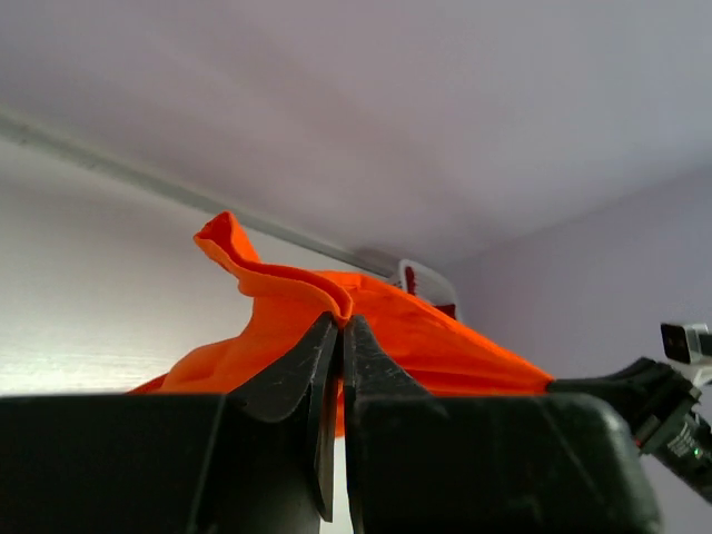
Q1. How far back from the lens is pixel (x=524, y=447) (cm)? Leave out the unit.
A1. 3.1

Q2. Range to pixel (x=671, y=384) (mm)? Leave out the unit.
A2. 418

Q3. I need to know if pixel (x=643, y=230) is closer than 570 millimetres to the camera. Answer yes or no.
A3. No

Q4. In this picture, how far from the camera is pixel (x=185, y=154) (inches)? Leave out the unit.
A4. 24.5

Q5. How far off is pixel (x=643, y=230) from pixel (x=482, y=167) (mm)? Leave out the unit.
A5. 394

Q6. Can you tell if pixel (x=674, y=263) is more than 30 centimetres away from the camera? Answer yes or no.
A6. Yes

